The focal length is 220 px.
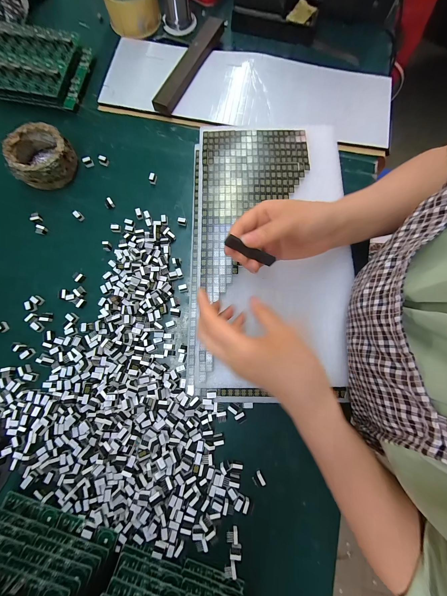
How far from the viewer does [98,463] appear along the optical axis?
0.794ft

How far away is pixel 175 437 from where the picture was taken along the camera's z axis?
0.827 ft

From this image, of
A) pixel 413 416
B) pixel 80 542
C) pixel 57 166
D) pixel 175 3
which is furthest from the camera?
pixel 175 3

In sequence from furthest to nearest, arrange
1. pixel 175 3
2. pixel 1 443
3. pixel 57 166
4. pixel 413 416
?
pixel 175 3, pixel 57 166, pixel 1 443, pixel 413 416

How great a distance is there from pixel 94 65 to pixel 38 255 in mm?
368

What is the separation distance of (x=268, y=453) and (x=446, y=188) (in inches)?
13.01

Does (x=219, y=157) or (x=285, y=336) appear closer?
(x=285, y=336)

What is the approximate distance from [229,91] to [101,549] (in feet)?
2.151

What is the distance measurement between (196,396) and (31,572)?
0.651ft

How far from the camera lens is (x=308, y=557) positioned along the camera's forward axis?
0.781ft

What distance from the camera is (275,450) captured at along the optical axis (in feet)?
0.864

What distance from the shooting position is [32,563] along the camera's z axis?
0.186 metres

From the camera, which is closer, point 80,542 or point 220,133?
point 80,542

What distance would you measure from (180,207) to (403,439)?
373 millimetres

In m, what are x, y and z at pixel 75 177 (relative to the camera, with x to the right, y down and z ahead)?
(-0.238, -0.193, 0.345)

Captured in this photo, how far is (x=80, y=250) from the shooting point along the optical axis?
321mm

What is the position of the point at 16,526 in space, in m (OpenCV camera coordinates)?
(-0.216, 0.238, 0.213)

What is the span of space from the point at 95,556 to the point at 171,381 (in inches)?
7.03

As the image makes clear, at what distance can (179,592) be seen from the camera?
199mm

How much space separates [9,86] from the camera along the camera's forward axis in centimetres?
34.4

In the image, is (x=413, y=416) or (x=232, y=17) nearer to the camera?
(x=413, y=416)

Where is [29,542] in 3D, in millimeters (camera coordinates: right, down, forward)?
(-192, 243, 203)

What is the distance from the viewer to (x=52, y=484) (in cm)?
24.7
